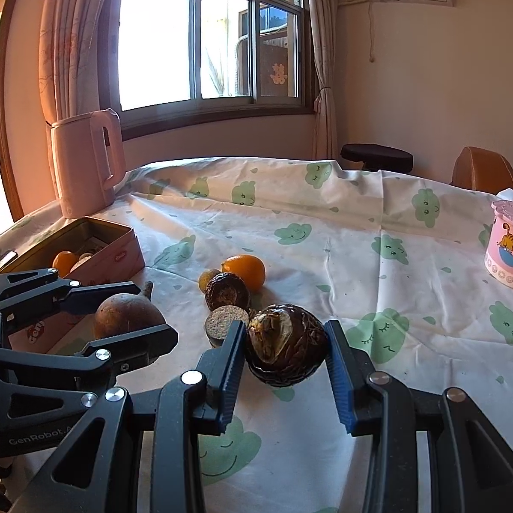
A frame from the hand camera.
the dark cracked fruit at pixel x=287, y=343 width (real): 34 mm
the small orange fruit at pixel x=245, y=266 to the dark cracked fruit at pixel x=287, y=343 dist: 140 mm
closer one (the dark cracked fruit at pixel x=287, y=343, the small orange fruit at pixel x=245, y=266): the dark cracked fruit
